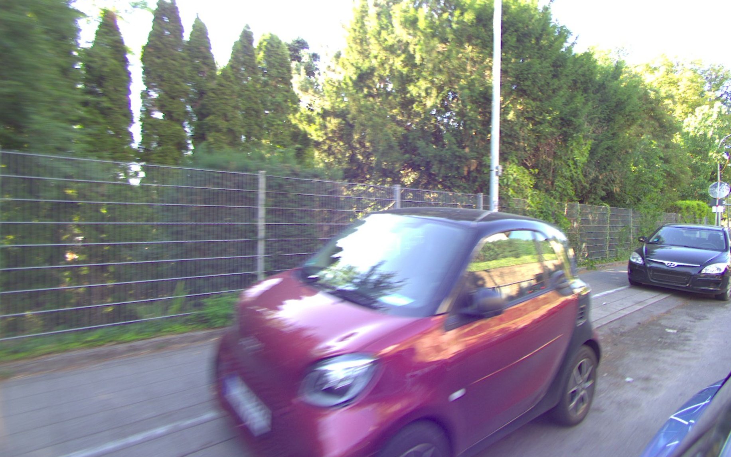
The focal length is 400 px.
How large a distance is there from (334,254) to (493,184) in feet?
18.4

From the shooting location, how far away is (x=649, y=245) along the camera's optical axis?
8993mm

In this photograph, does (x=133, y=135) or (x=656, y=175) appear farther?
(x=656, y=175)

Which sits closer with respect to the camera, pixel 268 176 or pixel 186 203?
pixel 186 203

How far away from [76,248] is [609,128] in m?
14.5

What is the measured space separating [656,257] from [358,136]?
7348 mm

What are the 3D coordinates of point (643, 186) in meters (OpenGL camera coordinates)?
(11.33, 1.63, -16.12)

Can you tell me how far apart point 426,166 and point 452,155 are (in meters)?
0.79

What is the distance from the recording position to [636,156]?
16572 mm

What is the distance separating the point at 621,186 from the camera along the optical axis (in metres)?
13.6

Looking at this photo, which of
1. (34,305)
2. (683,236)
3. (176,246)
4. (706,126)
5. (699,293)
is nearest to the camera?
(176,246)

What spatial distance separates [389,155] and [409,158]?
1.63 meters

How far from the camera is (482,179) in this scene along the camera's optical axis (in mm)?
9452

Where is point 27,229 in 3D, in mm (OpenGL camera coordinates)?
(-5949, -14, -6976)

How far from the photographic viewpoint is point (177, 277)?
5.41m

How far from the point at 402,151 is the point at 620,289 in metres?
5.44

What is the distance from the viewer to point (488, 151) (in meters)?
8.53

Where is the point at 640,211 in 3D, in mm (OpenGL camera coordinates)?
(10824, 641, -15604)

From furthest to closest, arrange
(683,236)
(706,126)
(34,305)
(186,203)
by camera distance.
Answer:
(706,126) → (683,236) → (34,305) → (186,203)

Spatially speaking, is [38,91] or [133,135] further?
[133,135]

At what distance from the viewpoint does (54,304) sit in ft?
24.6

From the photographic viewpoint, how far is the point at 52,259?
7611 millimetres

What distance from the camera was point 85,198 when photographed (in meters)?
7.32
